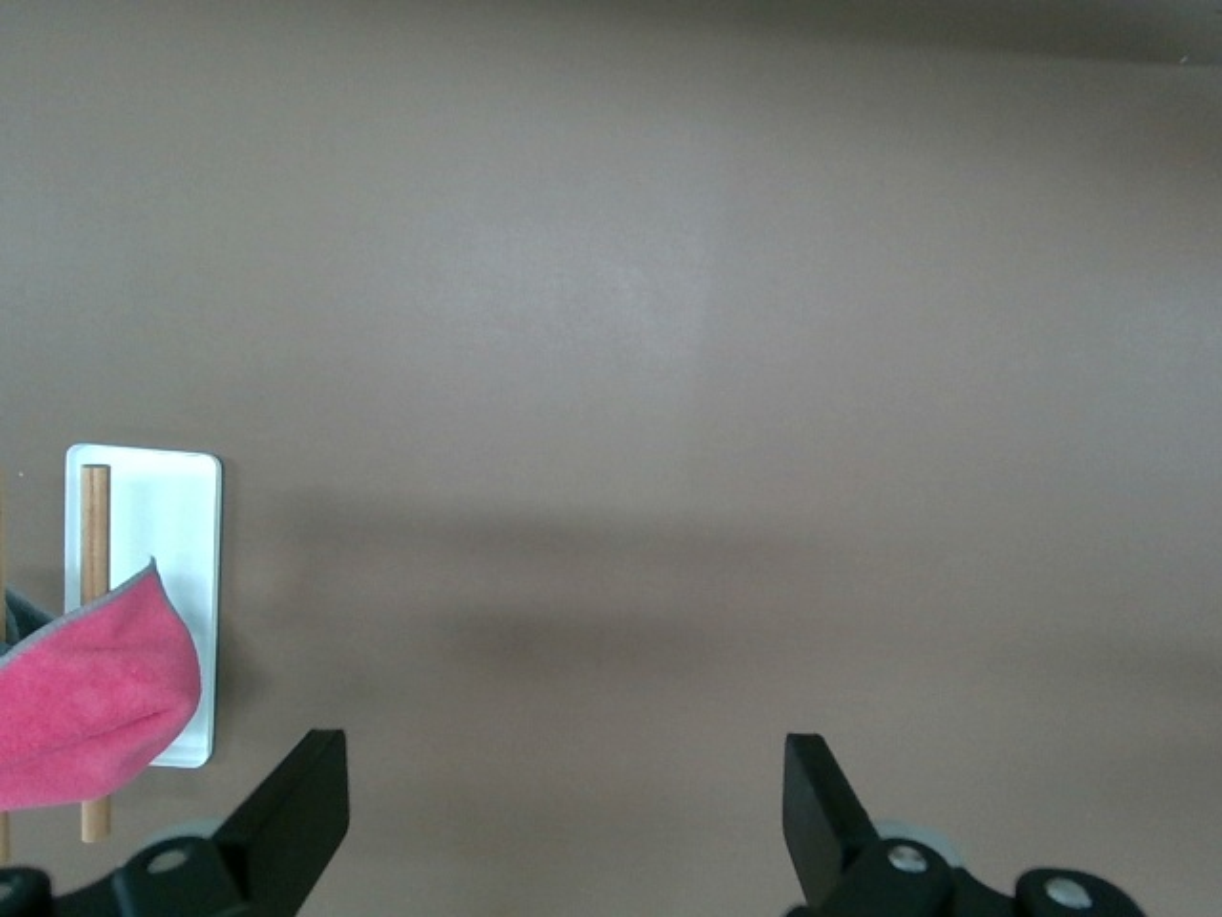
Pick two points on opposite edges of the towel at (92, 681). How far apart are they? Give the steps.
Real span ≈ 11.9 cm
Opposite edges: (82, 606), (107, 794)
Span in the image = √((107 - 82)² + (794 - 606)²) = 190 px
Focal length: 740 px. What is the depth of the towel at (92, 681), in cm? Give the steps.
Depth = focal length · real span / span in the image = 740 · 11.9 / 190 = 46.3 cm
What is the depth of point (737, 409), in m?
0.553
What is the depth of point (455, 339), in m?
0.538
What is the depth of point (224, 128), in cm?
51.6
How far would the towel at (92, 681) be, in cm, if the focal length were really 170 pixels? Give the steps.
Depth = focal length · real span / span in the image = 170 · 11.9 / 190 = 10.6 cm
